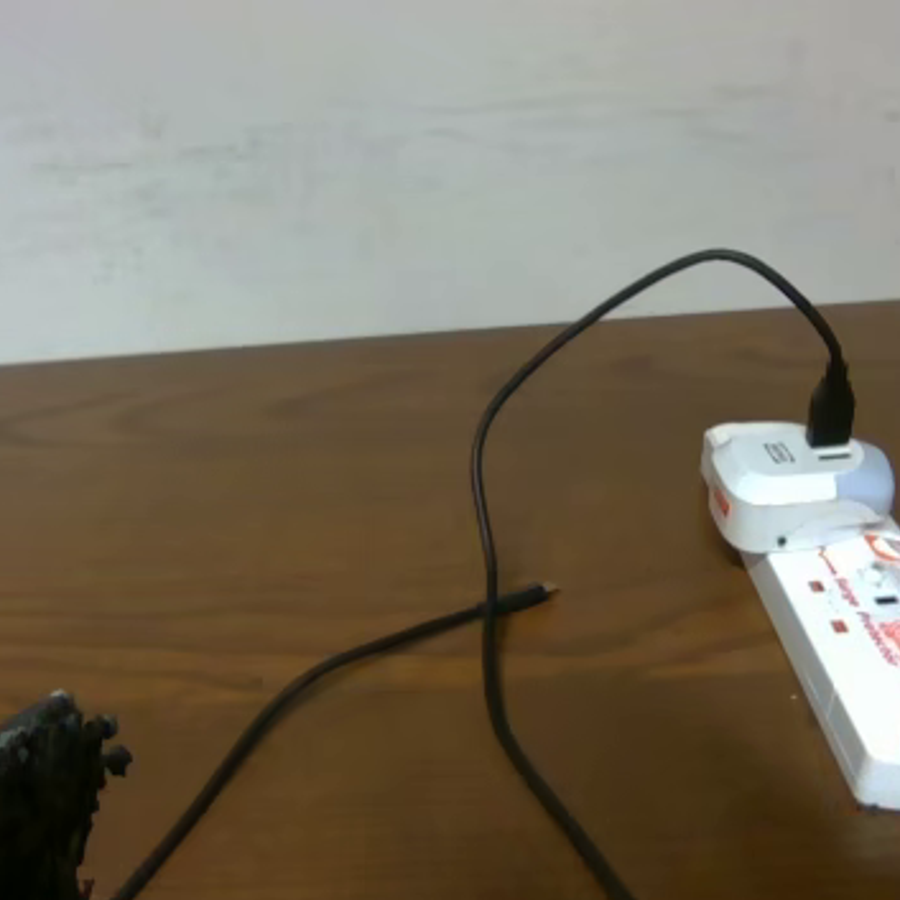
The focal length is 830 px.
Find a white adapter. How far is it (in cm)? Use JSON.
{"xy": [870, 620], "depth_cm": 29.3}
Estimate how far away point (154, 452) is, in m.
0.49
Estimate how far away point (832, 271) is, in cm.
58.9
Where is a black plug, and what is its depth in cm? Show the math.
Position in the image: (829, 424)
Edge pixels: (829, 363), (829, 444)
Size in pixels = 444 - 363 = 81 px
Physical size ≈ 3.3 cm
Distance from the camera = focal length · physical size / size in pixels = 830 · 3.3 / 81 = 33.8 cm
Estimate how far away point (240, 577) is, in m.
0.39
